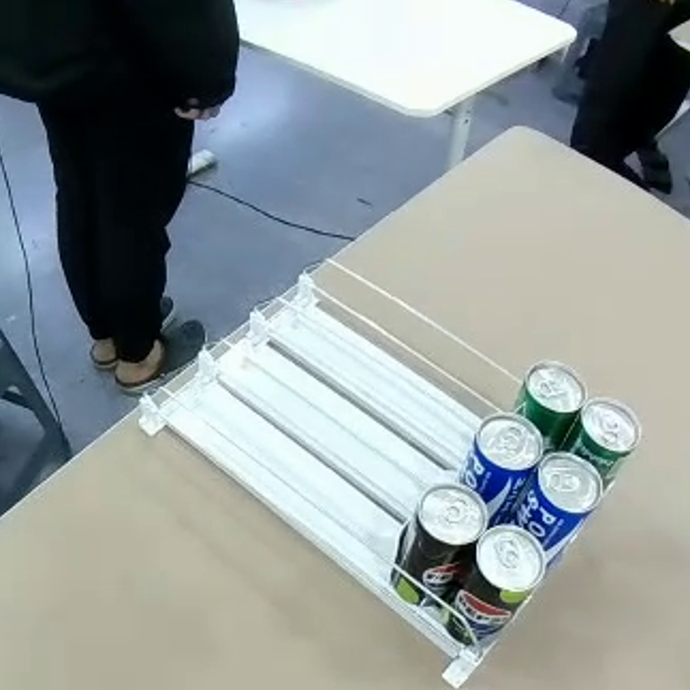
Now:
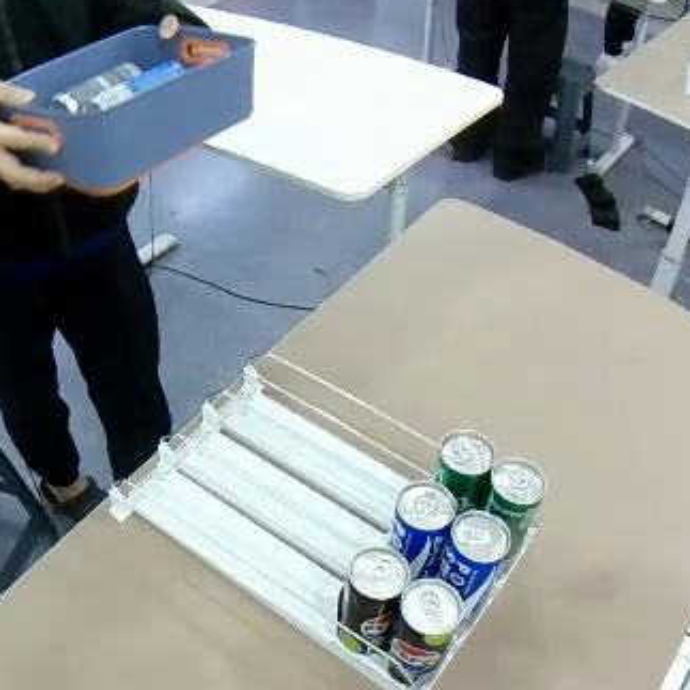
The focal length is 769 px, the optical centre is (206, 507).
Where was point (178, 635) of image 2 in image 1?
[210, 567]
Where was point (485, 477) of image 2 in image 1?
[572, 417]
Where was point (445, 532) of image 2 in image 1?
[529, 474]
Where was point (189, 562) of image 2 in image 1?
[226, 486]
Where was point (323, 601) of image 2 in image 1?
[379, 542]
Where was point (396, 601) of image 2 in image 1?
[470, 548]
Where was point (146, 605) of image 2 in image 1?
[175, 531]
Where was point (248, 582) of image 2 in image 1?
[293, 513]
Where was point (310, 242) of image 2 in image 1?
[355, 171]
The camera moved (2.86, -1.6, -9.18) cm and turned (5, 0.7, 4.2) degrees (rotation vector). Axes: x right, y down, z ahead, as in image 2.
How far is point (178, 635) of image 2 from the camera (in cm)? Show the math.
Match in image 1: (210, 567)
Lens distortion: small
Without the rotation = (210, 567) rotated by (-5, -0.7, -4.2) degrees = (208, 635)
Shift in x = 208 - 178 = 30 px
Pixels from centre = 208 - 206 = 2 px
Depth = (focal length * move right - pixels from centre * move ahead) / shift = (769 * 2.86 - 2 * (-9.18)) / 30 = (2199.34 - (-18.36)) / 30 = 2217.7 / 30 = 73.9 cm
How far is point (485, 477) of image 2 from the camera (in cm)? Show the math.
Match in image 1: (572, 417)
Lens distortion: too large to triangulate
Estimated depth: about 65.7 cm
